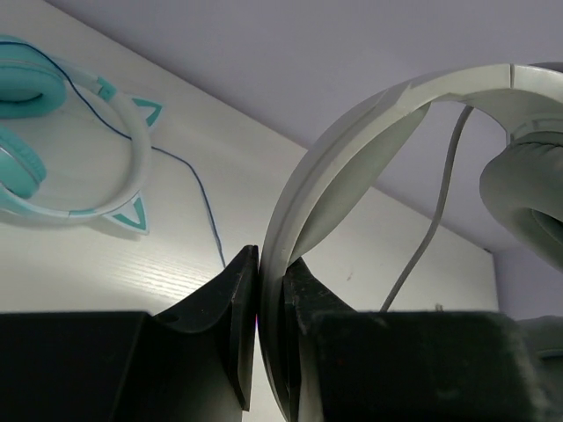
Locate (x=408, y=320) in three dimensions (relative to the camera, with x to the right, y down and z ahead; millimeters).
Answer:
(12, 10, 33)

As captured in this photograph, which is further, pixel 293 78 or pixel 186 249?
pixel 293 78

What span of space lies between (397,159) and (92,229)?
0.467 metres

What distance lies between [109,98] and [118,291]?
0.217 m

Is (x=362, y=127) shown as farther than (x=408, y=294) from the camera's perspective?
No

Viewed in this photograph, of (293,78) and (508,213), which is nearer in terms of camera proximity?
(508,213)

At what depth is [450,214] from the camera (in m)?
0.722

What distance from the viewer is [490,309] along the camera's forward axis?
75.2 centimetres

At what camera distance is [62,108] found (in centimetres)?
37.8

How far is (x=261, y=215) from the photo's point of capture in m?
0.491

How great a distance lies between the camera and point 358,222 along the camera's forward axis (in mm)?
600

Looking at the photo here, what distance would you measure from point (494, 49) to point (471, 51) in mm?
23

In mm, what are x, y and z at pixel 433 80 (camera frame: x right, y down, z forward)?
(47, -43, 108)

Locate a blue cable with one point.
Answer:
[202,189]

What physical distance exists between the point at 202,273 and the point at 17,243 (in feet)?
0.614

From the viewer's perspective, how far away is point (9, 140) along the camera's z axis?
28.6 cm

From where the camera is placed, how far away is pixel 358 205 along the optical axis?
2.012 feet

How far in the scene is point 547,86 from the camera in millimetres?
113
